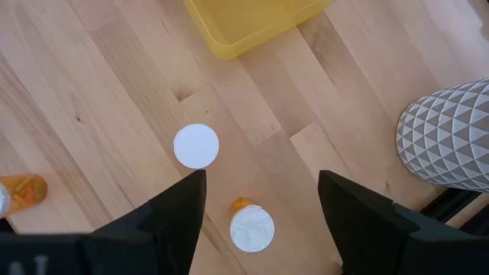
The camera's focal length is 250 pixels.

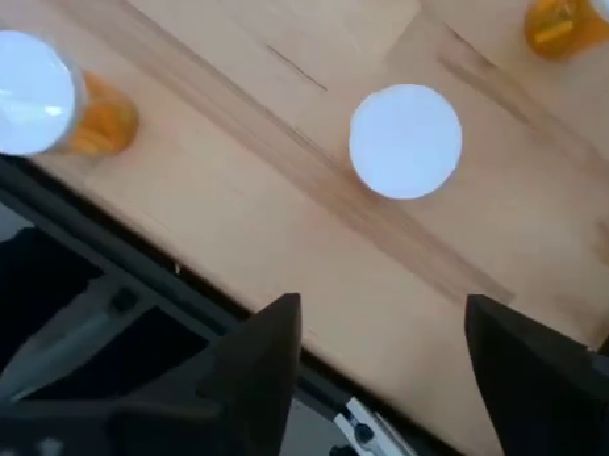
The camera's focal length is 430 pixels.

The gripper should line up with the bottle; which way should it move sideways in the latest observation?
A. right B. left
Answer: A.
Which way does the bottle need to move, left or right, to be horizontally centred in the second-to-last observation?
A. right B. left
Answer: A.
